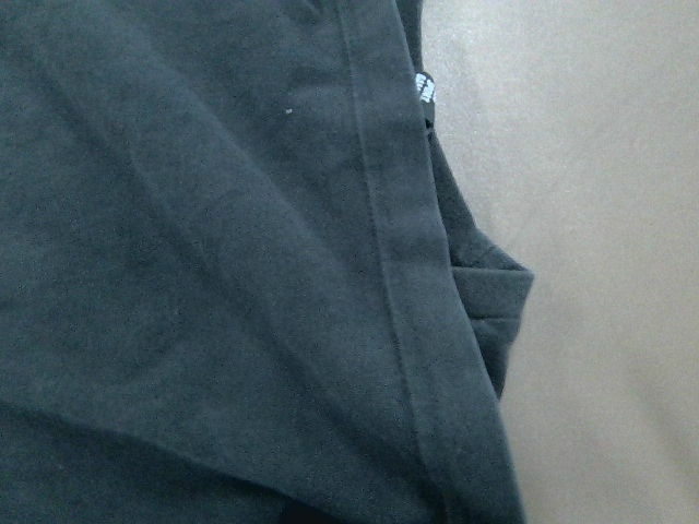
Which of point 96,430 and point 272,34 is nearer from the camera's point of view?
point 96,430

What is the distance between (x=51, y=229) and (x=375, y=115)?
11.8 centimetres

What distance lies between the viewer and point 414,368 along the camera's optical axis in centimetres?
13.9

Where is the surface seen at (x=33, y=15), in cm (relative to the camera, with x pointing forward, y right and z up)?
(19.6, -12.4, 9.6)

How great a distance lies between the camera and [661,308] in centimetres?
16.8

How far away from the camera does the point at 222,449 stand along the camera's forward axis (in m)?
0.141

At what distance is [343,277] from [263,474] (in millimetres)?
60

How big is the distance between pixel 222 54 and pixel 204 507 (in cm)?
15.5

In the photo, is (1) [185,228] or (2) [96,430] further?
(1) [185,228]

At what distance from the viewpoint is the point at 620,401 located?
0.159 metres

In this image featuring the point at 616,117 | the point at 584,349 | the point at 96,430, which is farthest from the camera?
the point at 616,117

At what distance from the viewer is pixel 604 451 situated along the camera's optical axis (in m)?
0.155

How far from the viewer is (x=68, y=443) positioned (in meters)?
0.146

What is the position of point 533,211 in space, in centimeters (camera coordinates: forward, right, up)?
(18.0, 6.5, 1.8)

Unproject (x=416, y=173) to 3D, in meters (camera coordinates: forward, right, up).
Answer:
(0.166, 0.022, 0.029)

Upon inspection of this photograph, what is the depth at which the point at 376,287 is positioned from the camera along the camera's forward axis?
153 millimetres

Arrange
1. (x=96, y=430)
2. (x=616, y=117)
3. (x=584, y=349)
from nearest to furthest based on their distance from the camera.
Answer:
(x=96, y=430), (x=584, y=349), (x=616, y=117)

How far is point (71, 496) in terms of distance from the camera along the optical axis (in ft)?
0.475

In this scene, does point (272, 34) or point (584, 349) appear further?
point (272, 34)

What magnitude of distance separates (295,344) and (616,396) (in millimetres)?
103

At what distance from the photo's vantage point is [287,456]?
13.9cm

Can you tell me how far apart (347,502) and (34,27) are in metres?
0.206

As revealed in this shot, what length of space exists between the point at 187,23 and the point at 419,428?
171 millimetres
